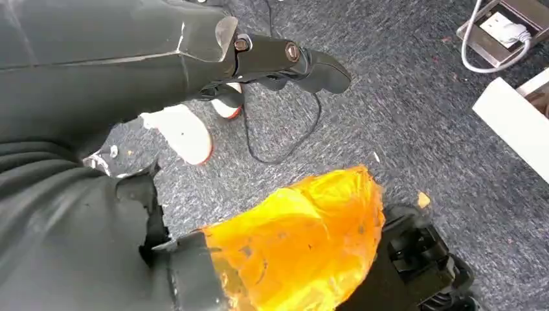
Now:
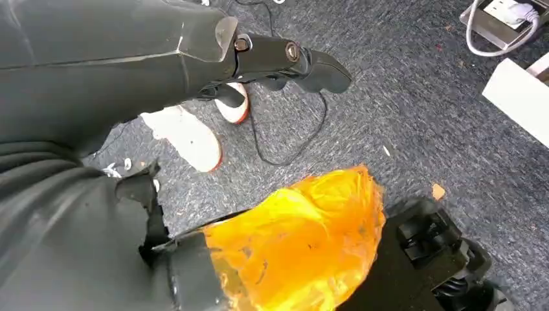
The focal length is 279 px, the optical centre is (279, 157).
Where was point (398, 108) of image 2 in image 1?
[391, 116]
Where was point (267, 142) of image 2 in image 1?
[259, 140]
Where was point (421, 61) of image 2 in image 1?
[417, 71]
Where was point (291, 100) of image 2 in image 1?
[286, 99]
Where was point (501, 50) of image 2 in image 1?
[493, 67]
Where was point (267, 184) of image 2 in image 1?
[256, 181]
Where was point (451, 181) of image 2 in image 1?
[436, 191]
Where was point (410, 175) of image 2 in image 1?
[398, 183]
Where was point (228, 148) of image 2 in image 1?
[218, 142]
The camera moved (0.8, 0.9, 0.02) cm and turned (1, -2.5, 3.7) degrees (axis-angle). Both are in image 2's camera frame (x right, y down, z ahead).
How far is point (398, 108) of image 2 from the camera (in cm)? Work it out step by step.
In image 1: (391, 116)
Lens distortion: small
Corrected for the turn = (391, 116) rotated by (-1, 2.5, -3.7) degrees = (402, 113)
Parallax in y = 113 - 108 = 5 px, too small to triangulate
Depth: about 57.7 cm
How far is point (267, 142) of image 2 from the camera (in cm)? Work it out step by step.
In image 1: (259, 140)
Lens distortion: small
Corrected for the turn = (259, 140) rotated by (-1, 2.5, -3.7) degrees = (270, 146)
Parallax in y = 146 - 142 = 4 px, too small to triangulate
Depth: about 73.6 cm
